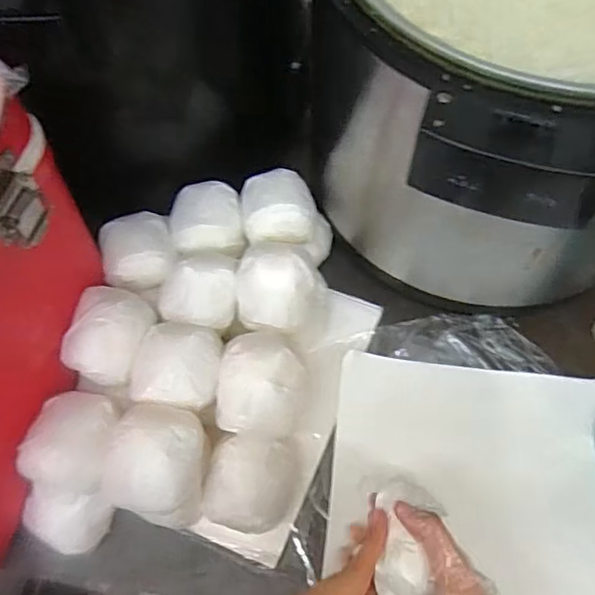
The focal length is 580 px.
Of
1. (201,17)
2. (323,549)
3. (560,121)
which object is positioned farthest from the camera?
(201,17)

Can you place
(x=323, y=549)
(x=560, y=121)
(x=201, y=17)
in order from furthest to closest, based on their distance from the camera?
(x=201, y=17)
(x=323, y=549)
(x=560, y=121)

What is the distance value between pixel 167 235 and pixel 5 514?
28.2 centimetres

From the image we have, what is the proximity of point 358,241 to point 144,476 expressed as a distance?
31.6 cm

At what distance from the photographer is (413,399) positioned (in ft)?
1.878

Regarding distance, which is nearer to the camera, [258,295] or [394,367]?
[258,295]

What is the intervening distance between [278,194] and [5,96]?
27.5 cm

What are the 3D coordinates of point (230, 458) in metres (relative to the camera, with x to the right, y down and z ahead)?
(-0.056, 0.136, 0.491)

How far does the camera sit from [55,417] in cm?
47.4

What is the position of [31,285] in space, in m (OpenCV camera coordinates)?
(-0.201, -0.009, 0.440)

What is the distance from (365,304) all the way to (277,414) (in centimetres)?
18.9

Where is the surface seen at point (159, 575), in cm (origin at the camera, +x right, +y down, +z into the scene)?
(-11.9, 24.0, 50.3)

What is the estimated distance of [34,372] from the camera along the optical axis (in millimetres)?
473

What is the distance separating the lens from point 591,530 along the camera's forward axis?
1.666 ft

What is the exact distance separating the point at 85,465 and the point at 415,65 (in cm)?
38.1

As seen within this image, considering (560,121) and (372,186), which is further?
(372,186)

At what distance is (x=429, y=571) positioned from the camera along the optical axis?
1.223 feet

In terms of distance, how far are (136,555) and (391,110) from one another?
440 mm

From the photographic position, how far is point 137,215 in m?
0.582

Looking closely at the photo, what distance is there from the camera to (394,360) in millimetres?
584

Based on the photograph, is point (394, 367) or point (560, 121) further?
point (394, 367)

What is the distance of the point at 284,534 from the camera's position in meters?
0.508

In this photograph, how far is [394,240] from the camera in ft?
1.906
